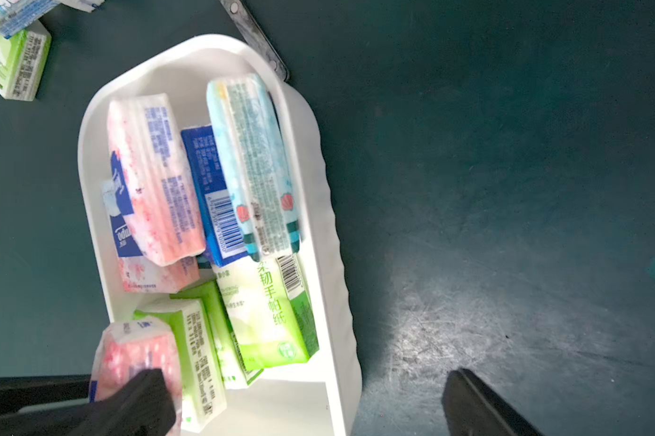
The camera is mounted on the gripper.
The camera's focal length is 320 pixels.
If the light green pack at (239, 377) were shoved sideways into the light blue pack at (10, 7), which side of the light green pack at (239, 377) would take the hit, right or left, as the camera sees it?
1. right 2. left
2
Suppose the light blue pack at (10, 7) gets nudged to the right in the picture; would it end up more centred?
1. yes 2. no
1
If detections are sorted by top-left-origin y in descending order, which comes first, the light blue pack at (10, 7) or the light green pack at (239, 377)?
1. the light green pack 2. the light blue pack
1
